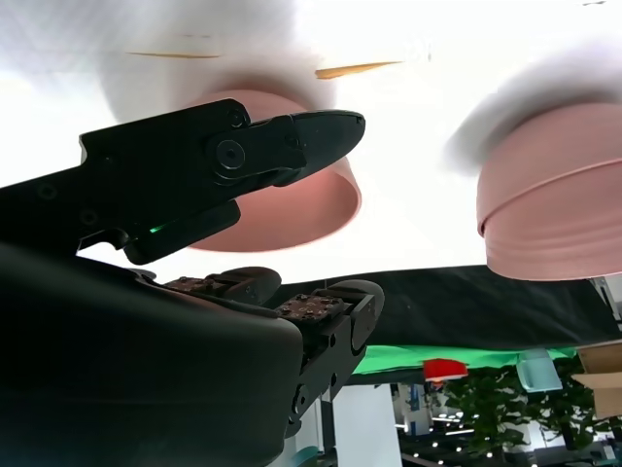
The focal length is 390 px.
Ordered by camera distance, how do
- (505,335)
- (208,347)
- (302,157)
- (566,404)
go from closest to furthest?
(208,347) < (302,157) < (505,335) < (566,404)

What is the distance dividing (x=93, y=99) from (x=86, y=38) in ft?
0.128

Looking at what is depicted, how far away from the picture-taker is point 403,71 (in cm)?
20.6

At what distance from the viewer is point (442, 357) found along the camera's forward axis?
859 millimetres

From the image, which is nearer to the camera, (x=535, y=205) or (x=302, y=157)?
(x=302, y=157)

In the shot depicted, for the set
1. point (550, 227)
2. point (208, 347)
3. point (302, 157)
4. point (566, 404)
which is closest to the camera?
point (208, 347)

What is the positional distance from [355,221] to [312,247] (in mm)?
77

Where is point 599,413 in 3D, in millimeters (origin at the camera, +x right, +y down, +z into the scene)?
(1328, 823, 1763)

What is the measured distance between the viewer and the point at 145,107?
0.206 meters

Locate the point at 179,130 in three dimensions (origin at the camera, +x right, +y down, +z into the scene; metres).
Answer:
(-0.029, -0.022, 0.081)

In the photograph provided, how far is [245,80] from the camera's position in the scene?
198mm

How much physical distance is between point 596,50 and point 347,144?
0.181 m

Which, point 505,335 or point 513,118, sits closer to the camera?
point 513,118

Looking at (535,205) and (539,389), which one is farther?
(539,389)

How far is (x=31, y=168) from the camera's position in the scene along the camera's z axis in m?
0.242

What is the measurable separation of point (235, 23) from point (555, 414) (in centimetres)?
390.6

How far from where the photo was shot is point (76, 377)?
53 mm

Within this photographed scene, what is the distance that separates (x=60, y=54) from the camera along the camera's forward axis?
0.557 feet

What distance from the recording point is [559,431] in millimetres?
3100

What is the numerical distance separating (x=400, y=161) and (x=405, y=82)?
3.39 inches

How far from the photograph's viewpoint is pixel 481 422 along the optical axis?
316.6cm

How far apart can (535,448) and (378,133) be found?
172.64 inches

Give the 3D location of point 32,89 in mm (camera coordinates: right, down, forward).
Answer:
(-137, -72, 185)
